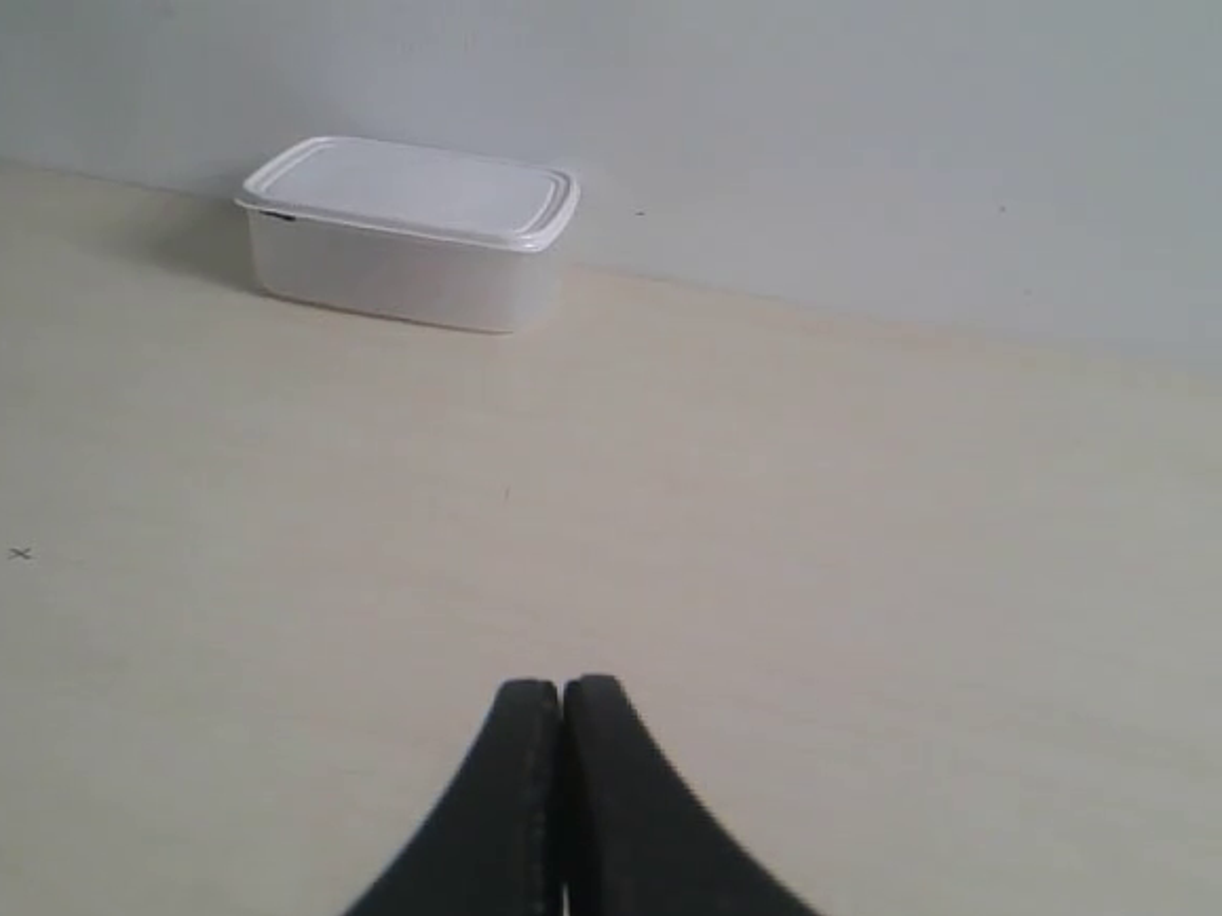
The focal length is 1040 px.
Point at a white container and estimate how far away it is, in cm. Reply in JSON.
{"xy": [370, 226], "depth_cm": 59.2}
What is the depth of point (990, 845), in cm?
33.9
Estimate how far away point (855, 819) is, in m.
0.343
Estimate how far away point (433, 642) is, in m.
0.396
